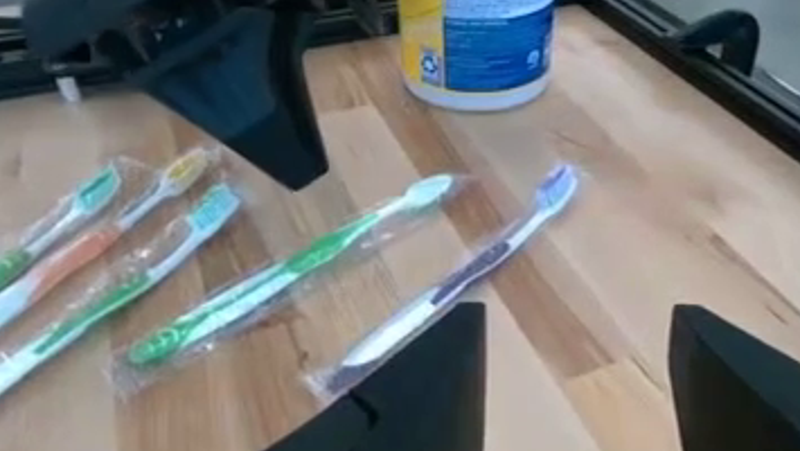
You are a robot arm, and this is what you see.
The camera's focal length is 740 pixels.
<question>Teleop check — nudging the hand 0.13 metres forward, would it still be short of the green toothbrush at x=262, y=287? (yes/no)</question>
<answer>Yes.</answer>
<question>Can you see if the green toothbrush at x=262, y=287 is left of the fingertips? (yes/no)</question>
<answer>Yes.</answer>
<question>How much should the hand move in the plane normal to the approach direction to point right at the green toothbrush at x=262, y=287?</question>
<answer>0.133 metres left, 0.108 metres down.</answer>
